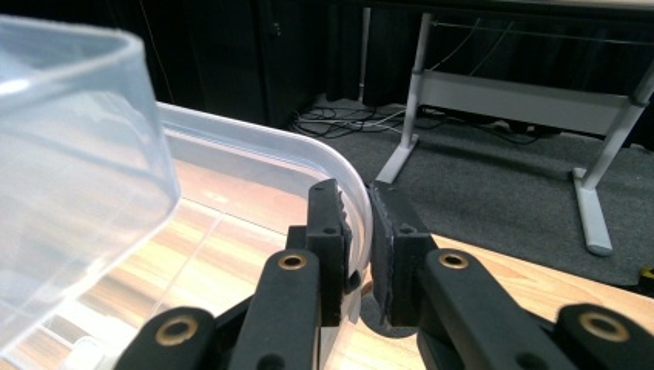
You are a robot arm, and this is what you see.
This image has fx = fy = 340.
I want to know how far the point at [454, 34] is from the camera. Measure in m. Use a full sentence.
The point at [454, 34] has a depth from the camera of 1.47m.

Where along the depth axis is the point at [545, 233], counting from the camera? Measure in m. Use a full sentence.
The distance between the camera and the point at [545, 233] comes out to 1.19m.

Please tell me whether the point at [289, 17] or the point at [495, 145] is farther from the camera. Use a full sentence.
Checking the point at [289, 17] against the point at [495, 145], the farther from the camera turns out to be the point at [495, 145].

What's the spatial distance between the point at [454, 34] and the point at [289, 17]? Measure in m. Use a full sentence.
The point at [454, 34] and the point at [289, 17] are 0.73m apart.

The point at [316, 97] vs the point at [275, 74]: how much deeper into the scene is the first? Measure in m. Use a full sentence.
From the camera, the point at [316, 97] is more distant than the point at [275, 74] by 0.54m.

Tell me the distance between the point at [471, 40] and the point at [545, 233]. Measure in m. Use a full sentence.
A string stretched from the point at [471, 40] to the point at [545, 233] would measure 0.87m.

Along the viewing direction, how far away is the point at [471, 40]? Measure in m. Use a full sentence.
The estimated depth of the point at [471, 40] from the camera is 1.47m.

